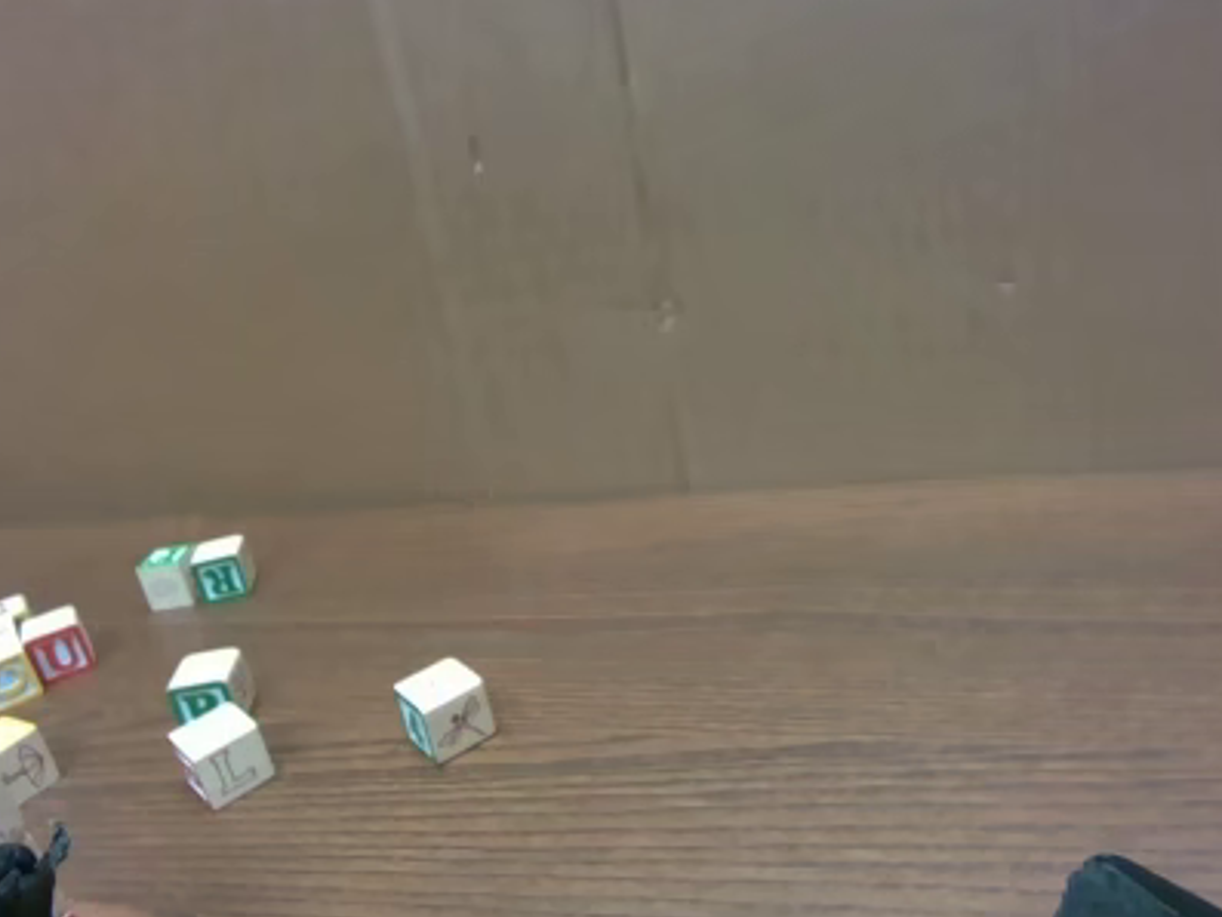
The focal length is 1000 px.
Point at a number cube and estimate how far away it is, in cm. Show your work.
Location: (210, 681)
Opposite edges: (170, 691), (252, 674)
Apparent size = √((252 − 170)² + (691 − 674)²) = 84 px
Actual size ≈ 3.8 cm
Distance = focal length × actual size ÷ apparent size = 1000 × 3.8 ÷ 84 = 45.2 cm
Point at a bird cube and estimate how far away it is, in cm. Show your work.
Location: (444, 696)
Opposite edges: (426, 669), (466, 749)
Apparent size = √((466 − 426)² + (749 − 669)²) = 89 px
Actual size ≈ 3.9 cm
Distance = focal length × actual size ÷ apparent size = 1000 × 3.9 ÷ 89 = 43.8 cm
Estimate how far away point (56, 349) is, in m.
0.792
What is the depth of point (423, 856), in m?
0.381
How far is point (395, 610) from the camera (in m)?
0.573
